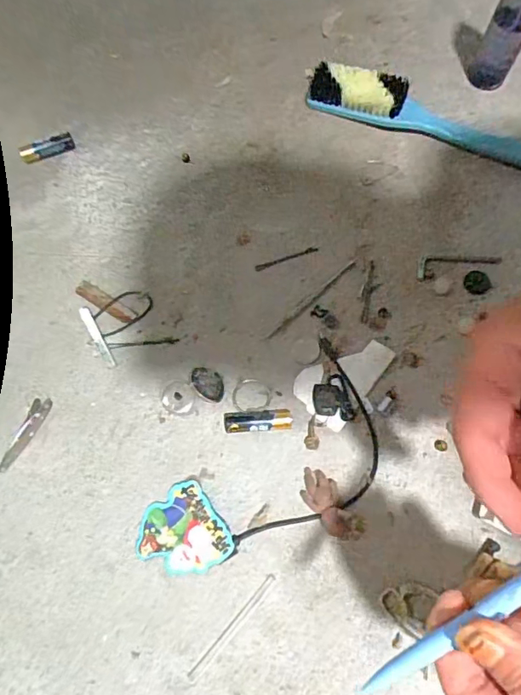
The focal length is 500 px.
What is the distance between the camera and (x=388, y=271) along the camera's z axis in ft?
1.378

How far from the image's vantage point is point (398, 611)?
327mm

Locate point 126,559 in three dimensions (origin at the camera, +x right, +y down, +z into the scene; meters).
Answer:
(-0.093, 0.146, 0.344)

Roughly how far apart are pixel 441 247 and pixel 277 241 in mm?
140

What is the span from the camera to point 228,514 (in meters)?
0.353

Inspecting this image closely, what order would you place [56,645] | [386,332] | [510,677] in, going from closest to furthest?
[510,677], [56,645], [386,332]

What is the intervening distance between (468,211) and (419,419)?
0.643 feet

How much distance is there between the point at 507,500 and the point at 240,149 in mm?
390

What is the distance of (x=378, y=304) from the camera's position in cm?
41.0

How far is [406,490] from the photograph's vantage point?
360 mm

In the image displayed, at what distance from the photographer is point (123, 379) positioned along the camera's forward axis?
1.284ft

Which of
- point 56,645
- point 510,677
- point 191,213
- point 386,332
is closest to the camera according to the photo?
point 510,677

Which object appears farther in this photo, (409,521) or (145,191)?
(145,191)

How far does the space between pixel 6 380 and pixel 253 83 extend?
366mm

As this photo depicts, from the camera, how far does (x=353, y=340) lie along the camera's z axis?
0.397m

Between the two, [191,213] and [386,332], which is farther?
[191,213]

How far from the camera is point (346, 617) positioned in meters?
0.330

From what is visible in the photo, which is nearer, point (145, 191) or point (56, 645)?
point (56, 645)

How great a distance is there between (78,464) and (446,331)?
0.303 meters

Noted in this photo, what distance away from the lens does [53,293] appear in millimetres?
414

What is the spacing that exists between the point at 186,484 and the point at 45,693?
15.3 centimetres

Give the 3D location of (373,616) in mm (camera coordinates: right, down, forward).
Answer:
(75, 177, 329)

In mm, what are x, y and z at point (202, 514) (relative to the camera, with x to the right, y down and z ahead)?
(-41, 116, 347)
